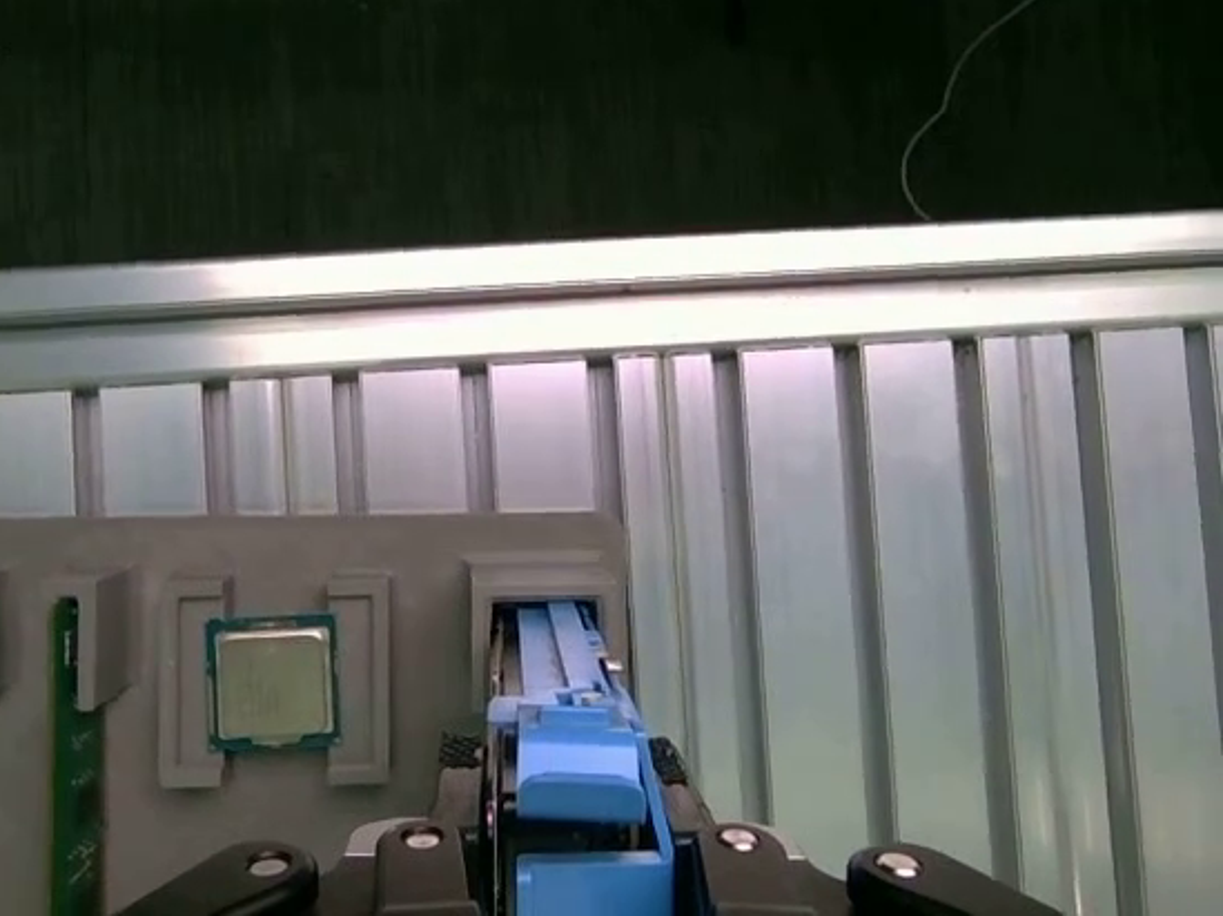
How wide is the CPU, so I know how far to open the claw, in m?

Roughly 0.036 m.

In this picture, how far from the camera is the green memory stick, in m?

Roughly 0.240 m.

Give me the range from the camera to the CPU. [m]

Roughly 0.247 m.

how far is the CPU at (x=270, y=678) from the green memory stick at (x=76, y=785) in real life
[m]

Roughly 0.059 m.

